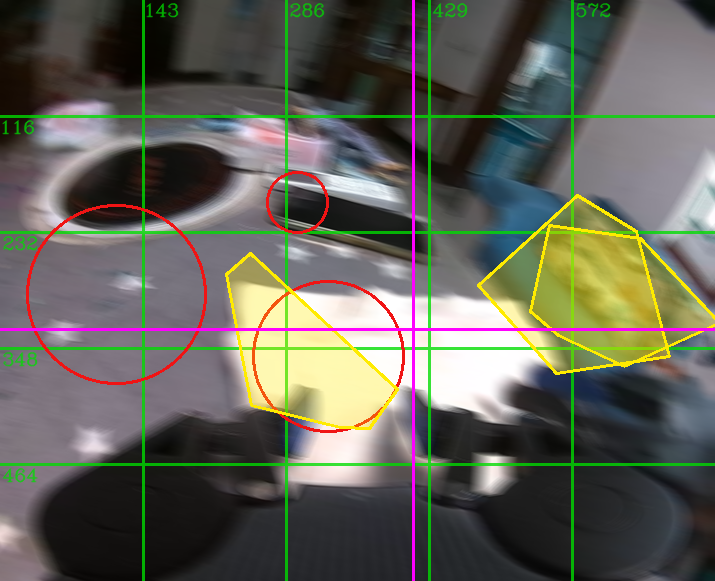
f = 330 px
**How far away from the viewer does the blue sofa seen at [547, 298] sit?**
104.0 centimetres

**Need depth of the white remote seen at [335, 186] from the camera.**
36.9 centimetres

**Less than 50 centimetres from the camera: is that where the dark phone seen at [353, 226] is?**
yes

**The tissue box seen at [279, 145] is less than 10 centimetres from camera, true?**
no

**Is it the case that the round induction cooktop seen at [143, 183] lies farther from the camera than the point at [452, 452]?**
yes

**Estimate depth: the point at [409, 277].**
31.3 centimetres

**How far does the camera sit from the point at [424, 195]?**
219.8 centimetres

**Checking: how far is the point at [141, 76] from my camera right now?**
266.8 centimetres

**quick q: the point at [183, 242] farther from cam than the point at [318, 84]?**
no

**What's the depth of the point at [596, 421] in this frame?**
13.4 centimetres

